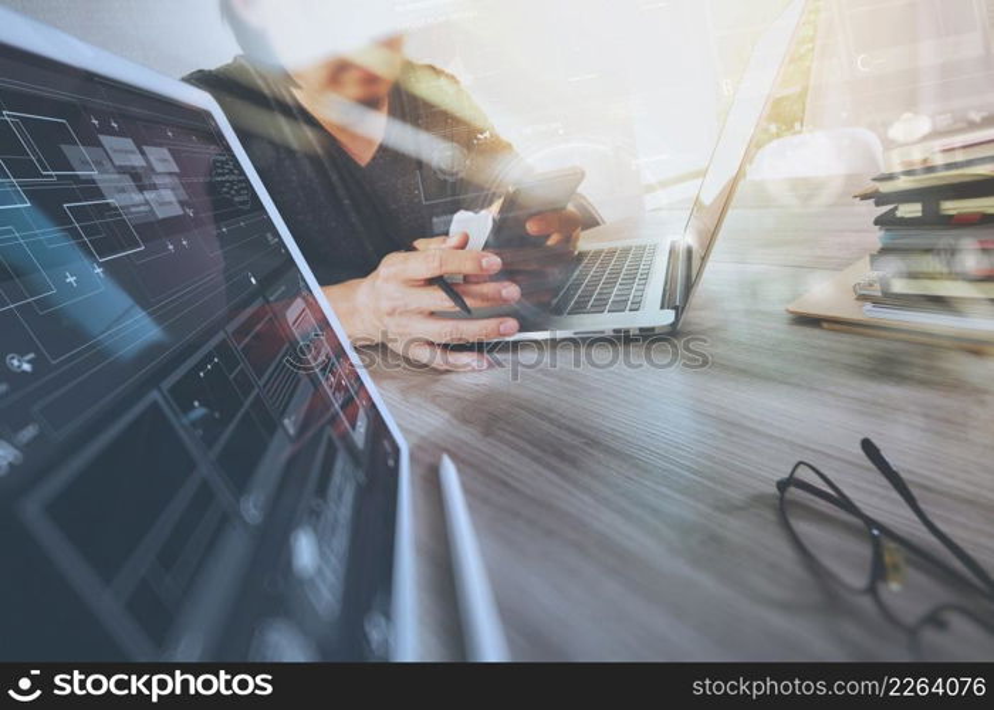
- camera distance difference the smartphone @ x=533, y=205 vs the stylus pen @ x=470, y=574: 0.362 metres
- the laptop keyboard @ x=607, y=281 camera range: 0.597 metres
- nearer to lens (pixel x=832, y=548 / pixel x=986, y=269): pixel x=832, y=548
- depth at pixel x=966, y=325: 0.396 metres
- depth at pixel x=41, y=477: 0.194 metres
- the stylus pen @ x=470, y=574 / the smartphone @ x=533, y=205 distance: 0.441 metres
- pixel x=986, y=269 to the laptop keyboard @ x=607, y=281 dist: 0.280 metres
